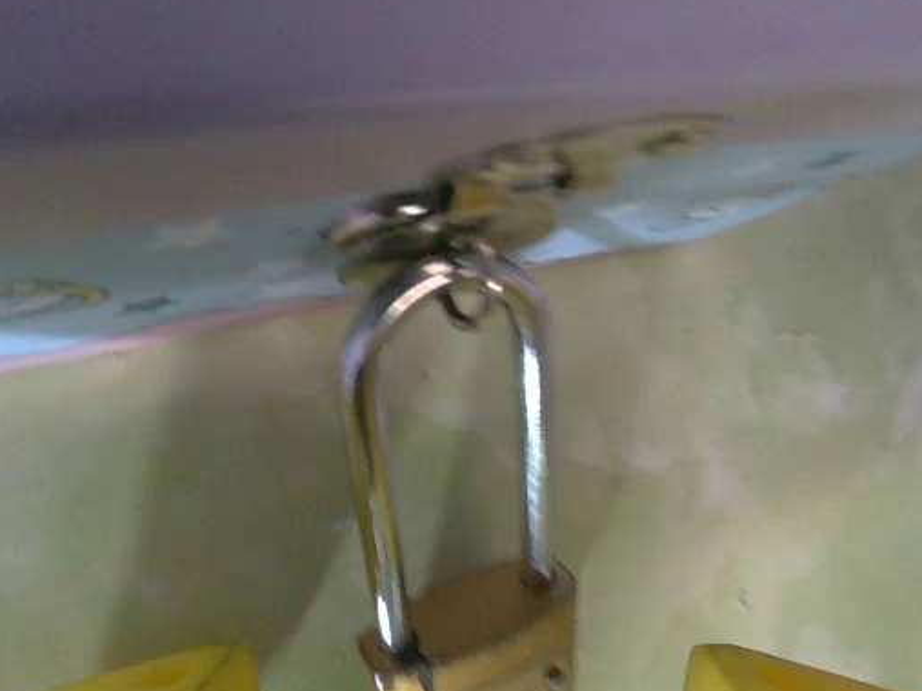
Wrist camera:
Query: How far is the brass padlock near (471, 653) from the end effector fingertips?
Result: 0.7 centimetres.
